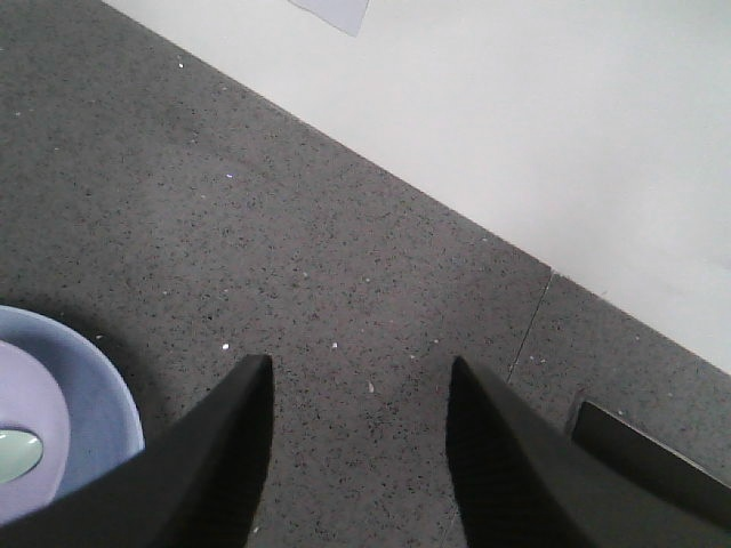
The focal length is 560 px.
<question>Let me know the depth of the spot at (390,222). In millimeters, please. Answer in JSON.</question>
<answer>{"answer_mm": 514}</answer>
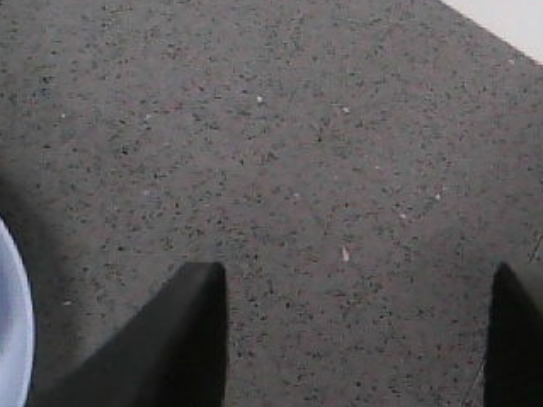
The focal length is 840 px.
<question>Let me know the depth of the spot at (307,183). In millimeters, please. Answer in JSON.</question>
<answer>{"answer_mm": 480}</answer>
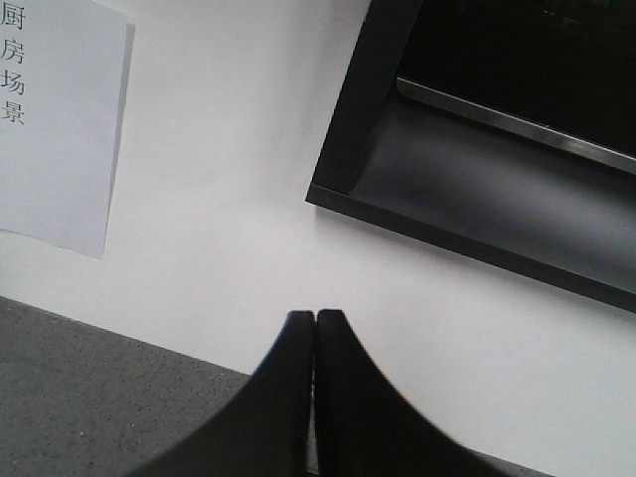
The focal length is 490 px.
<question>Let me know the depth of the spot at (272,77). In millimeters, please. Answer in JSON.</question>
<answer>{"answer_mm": 467}</answer>
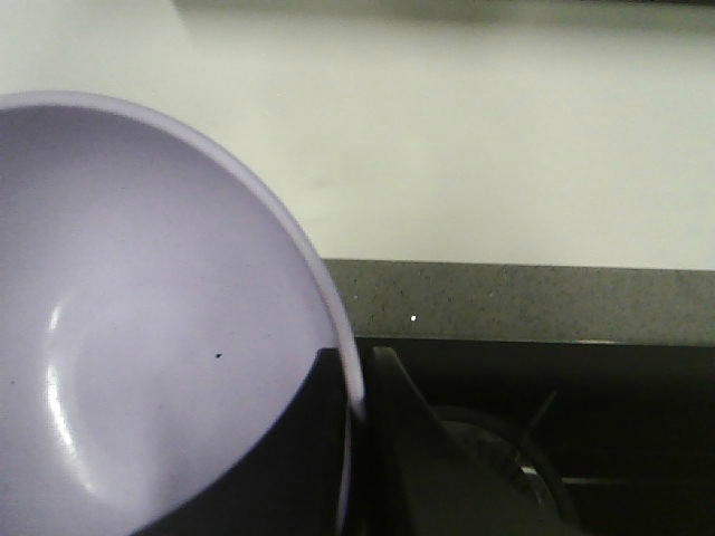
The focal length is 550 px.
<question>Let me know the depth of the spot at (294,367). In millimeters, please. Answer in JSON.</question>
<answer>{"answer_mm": 143}</answer>
